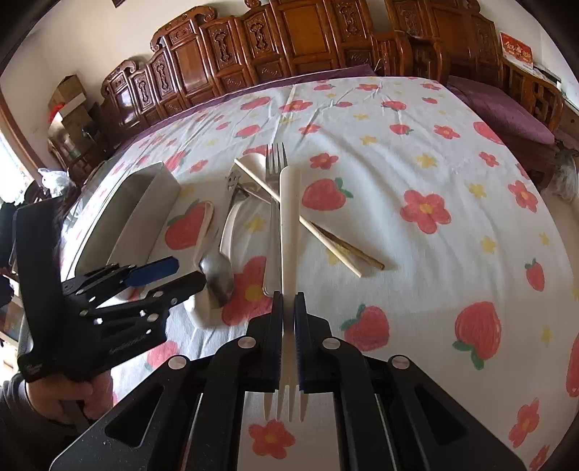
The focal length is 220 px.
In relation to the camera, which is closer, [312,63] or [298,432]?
[298,432]

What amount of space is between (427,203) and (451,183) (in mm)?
53

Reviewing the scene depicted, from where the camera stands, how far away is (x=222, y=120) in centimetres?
45.3

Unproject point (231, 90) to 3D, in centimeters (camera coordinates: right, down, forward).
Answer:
(-32.8, -89.3, 103.9)

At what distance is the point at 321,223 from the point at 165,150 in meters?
0.469

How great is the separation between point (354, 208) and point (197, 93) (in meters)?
1.390

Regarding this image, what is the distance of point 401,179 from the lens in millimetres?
215

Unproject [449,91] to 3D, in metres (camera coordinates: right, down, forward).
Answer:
(0.387, -0.366, 0.332)

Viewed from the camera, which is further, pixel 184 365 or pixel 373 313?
pixel 373 313

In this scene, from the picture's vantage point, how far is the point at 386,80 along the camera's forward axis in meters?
0.401

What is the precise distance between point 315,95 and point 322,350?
496 millimetres

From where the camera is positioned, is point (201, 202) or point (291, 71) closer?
point (201, 202)

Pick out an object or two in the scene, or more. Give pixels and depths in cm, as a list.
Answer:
- white plastic fork (290,232): 12.1 cm

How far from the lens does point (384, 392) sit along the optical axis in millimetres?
61

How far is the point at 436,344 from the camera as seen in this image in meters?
0.123

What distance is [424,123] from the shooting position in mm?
267

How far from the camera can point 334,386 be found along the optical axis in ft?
0.210

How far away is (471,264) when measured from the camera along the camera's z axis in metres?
0.144
